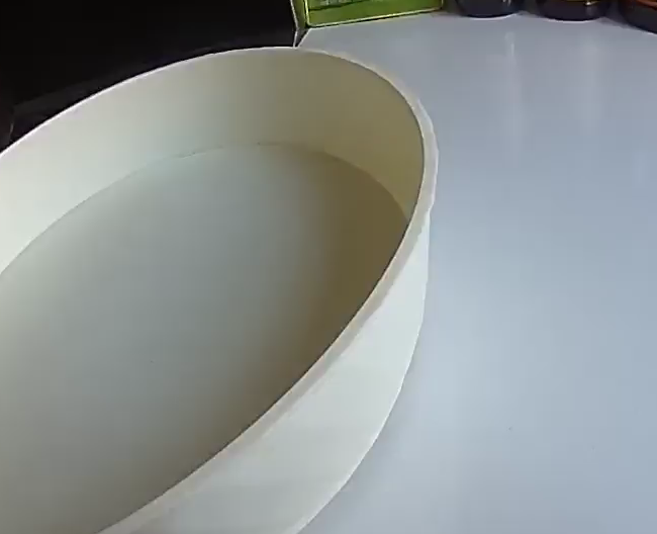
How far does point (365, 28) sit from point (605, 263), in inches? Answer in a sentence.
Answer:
Going straight from point (605, 263) to point (365, 28) covers 14.2 in.
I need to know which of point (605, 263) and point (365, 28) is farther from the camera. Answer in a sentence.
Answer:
Between point (605, 263) and point (365, 28), the greater distance from the camera belongs to point (365, 28).
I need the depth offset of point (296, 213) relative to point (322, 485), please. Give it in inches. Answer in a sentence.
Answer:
Taking point (322, 485) as the reference, point (296, 213) is farther away by 4.6 in.
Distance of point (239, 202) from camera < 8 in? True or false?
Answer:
false
